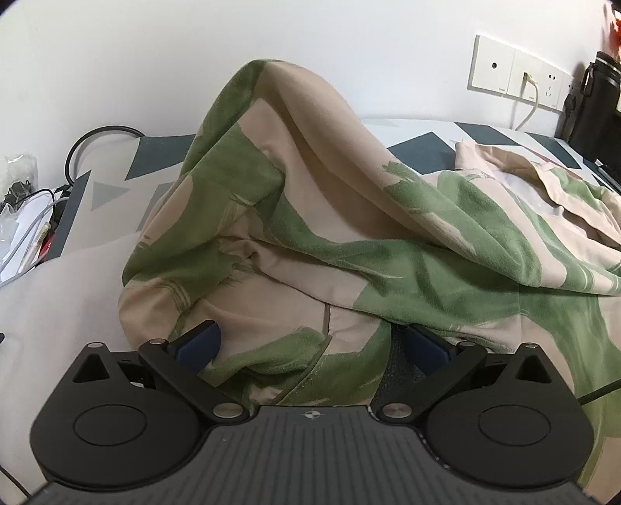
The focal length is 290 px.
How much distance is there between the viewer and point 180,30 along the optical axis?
0.752 feet

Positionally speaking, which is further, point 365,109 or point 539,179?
point 365,109

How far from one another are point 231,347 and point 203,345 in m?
0.02

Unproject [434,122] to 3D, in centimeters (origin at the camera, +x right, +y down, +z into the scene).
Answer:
(18.0, -19.5, 36.1)

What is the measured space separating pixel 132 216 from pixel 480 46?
1.663 ft

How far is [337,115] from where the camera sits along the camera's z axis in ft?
0.40

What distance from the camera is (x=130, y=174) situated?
0.28 meters

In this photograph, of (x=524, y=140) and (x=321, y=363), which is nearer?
(x=321, y=363)

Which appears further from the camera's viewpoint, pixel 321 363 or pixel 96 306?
pixel 96 306

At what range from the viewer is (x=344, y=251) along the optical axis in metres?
0.15

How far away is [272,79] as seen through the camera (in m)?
0.12

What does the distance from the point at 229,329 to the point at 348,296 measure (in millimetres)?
66

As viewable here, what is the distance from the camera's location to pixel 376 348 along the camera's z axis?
133 mm

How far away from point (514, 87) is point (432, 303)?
47.1cm

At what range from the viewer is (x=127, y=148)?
0.987 feet

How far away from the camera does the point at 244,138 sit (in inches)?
5.32

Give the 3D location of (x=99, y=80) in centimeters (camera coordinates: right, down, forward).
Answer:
(-26.6, -22.0, 23.7)
